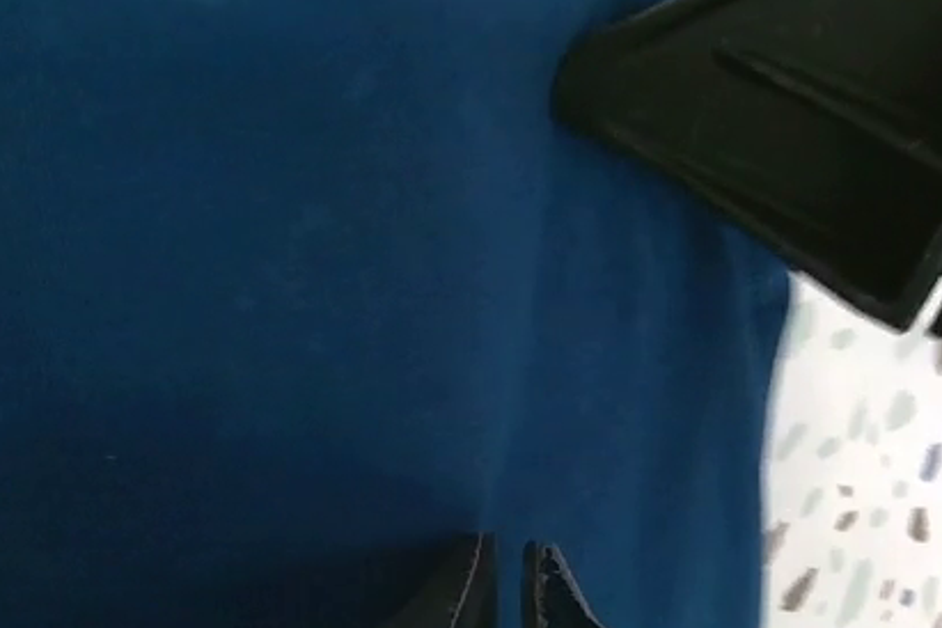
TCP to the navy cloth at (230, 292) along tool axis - 0.013 meters
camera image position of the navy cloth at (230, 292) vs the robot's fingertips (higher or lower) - higher
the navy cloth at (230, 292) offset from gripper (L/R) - 0.037 meters to the left
